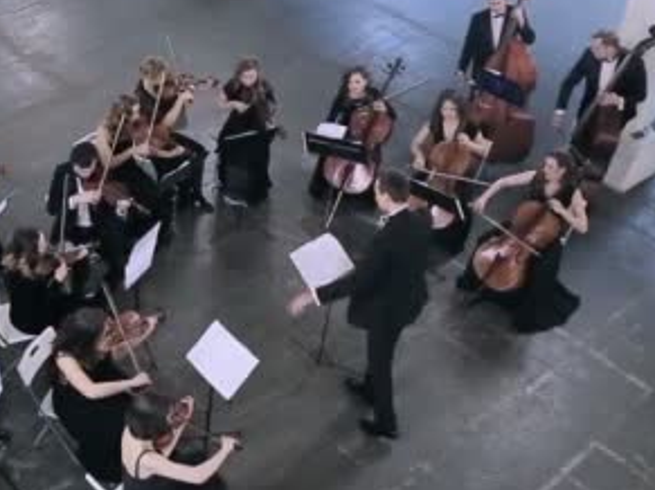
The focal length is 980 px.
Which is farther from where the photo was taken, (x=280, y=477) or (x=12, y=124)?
(x=12, y=124)

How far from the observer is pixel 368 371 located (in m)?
5.48

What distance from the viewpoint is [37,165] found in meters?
7.08

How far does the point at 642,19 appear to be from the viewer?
6997 mm

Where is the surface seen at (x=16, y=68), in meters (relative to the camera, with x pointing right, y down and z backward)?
(-2.69, -1.54, -8.20)

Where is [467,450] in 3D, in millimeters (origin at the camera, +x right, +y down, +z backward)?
(758, 1137, -5552)

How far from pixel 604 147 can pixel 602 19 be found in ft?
11.8

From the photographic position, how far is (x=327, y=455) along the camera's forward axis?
5.39 metres

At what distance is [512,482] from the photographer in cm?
544

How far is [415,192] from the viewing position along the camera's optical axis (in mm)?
5614

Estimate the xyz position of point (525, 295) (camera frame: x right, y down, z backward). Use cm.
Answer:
(121, 31, -628)

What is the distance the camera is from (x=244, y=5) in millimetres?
9670

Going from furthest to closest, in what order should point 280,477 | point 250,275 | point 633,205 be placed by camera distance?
point 633,205
point 250,275
point 280,477

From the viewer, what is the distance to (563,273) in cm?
691

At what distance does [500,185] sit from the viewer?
639 cm

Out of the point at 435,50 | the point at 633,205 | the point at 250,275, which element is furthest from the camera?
the point at 435,50

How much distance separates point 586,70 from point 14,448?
4.71 meters

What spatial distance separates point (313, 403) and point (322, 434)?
230 millimetres

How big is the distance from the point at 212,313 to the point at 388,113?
1.83m

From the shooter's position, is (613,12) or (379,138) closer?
(379,138)

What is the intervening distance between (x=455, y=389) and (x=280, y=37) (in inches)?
177

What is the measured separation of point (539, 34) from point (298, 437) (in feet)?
19.2

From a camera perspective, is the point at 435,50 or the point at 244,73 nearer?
the point at 244,73
